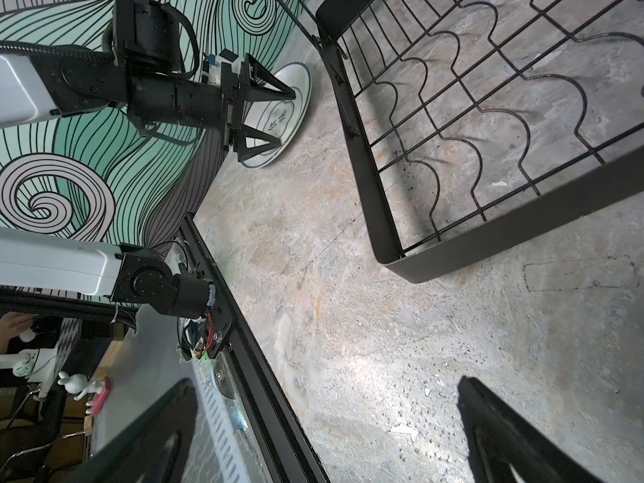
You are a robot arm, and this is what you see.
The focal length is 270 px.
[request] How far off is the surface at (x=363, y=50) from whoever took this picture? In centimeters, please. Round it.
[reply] roughly 40 centimeters
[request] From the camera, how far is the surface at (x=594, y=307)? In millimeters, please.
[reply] roughly 166 millimeters
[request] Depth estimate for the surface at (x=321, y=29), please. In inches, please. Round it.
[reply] roughly 15 inches
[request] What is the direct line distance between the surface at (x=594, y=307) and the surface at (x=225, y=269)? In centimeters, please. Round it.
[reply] roughly 47 centimeters
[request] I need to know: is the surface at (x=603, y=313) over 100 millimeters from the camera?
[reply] yes
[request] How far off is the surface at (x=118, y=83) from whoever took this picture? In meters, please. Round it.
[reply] roughly 0.31 meters
